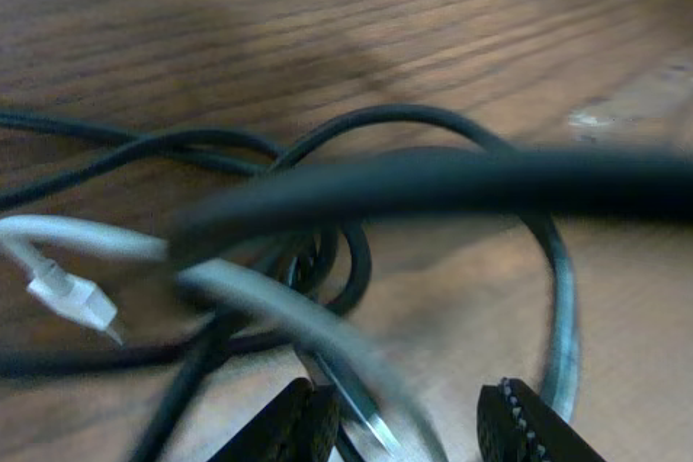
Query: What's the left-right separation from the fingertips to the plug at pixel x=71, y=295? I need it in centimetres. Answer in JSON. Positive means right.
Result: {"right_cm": -8.8}
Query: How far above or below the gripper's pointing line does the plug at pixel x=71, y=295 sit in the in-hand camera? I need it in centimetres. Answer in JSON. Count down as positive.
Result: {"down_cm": -0.5}
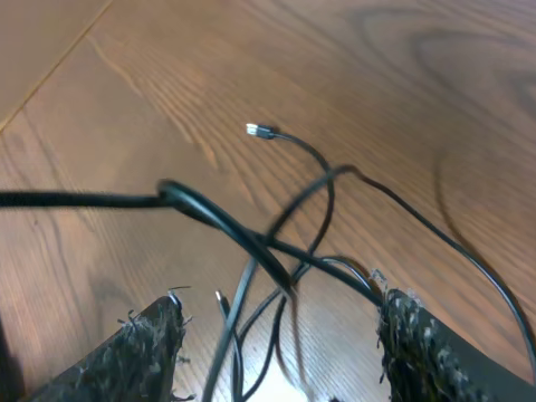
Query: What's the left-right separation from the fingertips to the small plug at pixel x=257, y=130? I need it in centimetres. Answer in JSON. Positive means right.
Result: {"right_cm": -1.8}
